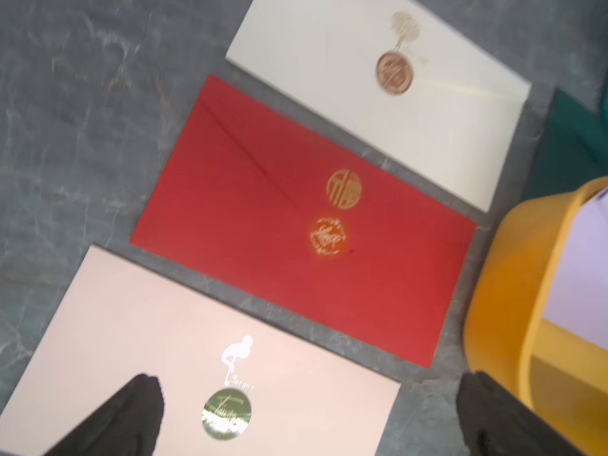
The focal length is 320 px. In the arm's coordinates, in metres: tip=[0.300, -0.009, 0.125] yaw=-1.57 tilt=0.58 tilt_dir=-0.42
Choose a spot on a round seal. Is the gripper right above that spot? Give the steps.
Round seal: pixel (392, 69)
Spot straight below the gripper: (261, 297)
Error right in the picture ≈ 0.096 m
Error up in the picture ≈ 0.151 m
Picture right, in the arm's axes = (cos(yaw), sin(yaw)) = (cos(-1.57), sin(-1.57)) = (0.001, -1.000)
Picture up, in the arm's axes = (-sin(yaw), cos(yaw)) = (1.000, 0.001)
Move = error right · picture right + error up · picture up = 0.096 · (0.001, -1.000) + 0.151 · (1.000, 0.001) = (0.151, -0.096) m
New position = tip + move = (0.300, -0.009) + (0.151, -0.096) = (0.451, -0.105) m
Distance to move = √(0.151² + (-0.096)²) = 0.179 m
Lined up (within 0.02 m)? 0.179 ≥ 0.02, so no
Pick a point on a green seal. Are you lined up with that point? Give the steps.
Green seal: pixel (226, 410)
Spot straight below the gripper: (261, 297)
Error right in the picture ≈ -0.022 m
Error up in the picture ≈ -0.065 m
Picture right, in the arm's axes = (cos(yaw), sin(yaw)) = (cos(-1.57), sin(-1.57)) = (0.001, -1.000)
Picture up, in the arm's axes = (-sin(yaw), cos(yaw)) = (1.000, 0.001)
Move = error right · picture right + error up · picture up = -0.022 · (0.001, -1.000) + (-0.065) · (1.000, 0.001) = (-0.065, 0.022) m
New position = tip + move = (0.300, -0.009) + (-0.065, 0.022) = (0.235, 0.013) m
Distance to move = √((-0.065)² + 0.022²) = 0.069 m
Lined up (within 0.02 m)? 0.069 ≥ 0.02, so no
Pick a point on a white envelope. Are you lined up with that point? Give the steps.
White envelope: pixel (326, 17)
Spot straight below the gripper: (261, 297)
Error right in the picture ≈ 0.044 m
Error up in the picture ≈ 0.181 m
Picture right, in the arm's axes = (cos(yaw), sin(yaw)) = (cos(-1.57), sin(-1.57)) = (0.001, -1.000)
Picture up, in the arm's axes = (-sin(yaw), cos(yaw)) = (1.000, 0.001)
Move = error right · picture right + error up · picture up = 0.044 · (0.001, -1.000) + 0.181 · (1.000, 0.001) = (0.181, -0.044) m
New position = tip + move = (0.300, -0.009) + (0.181, -0.044) = (0.481, -0.053) m
Distance to move = √(0.181² + (-0.044)²) = 0.186 m
Lined up (within 0.02 m)? 0.186 ≥ 0.02, so no
